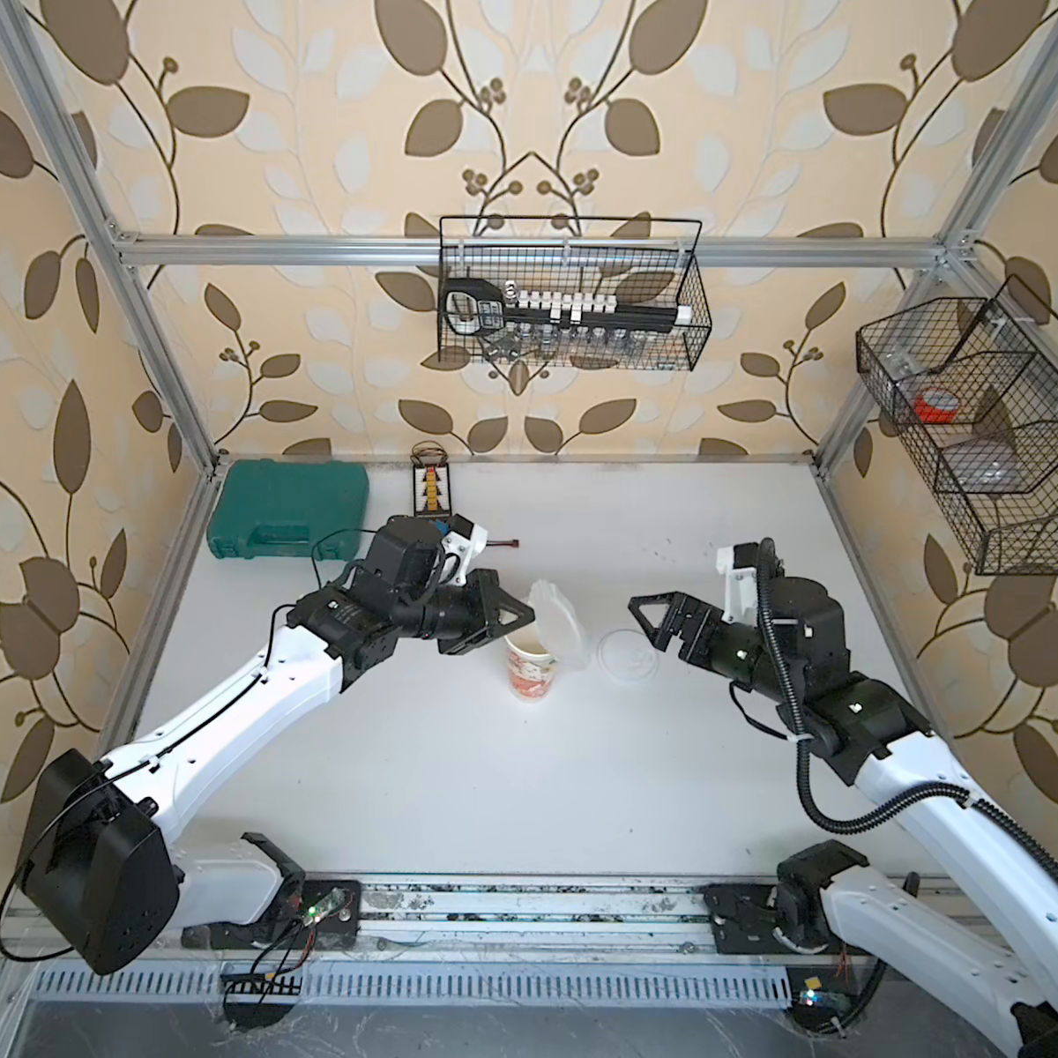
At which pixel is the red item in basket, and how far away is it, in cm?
(929, 413), 83.2 cm
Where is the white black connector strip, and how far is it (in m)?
(540, 303), 0.831 m
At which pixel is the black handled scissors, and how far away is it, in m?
(481, 290), 0.817 m
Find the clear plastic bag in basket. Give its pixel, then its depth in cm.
(979, 462), 80.6 cm
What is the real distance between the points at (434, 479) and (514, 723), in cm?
47.5
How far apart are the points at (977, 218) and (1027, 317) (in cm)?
17.5
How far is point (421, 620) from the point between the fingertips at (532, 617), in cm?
15.8
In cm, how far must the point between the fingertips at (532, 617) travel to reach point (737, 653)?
22.2
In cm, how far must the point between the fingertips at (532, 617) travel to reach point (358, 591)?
22.5
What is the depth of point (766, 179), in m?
0.879
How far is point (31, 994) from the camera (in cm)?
71.4
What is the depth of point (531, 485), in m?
1.220
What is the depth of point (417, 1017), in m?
0.695
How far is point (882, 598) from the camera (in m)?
1.096
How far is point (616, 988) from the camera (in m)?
0.713
